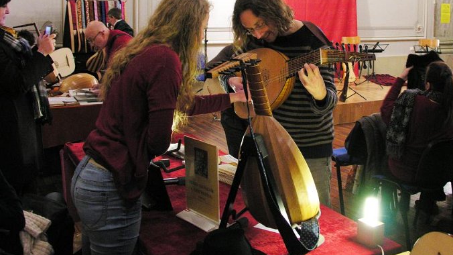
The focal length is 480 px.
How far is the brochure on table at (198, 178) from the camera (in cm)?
175.4
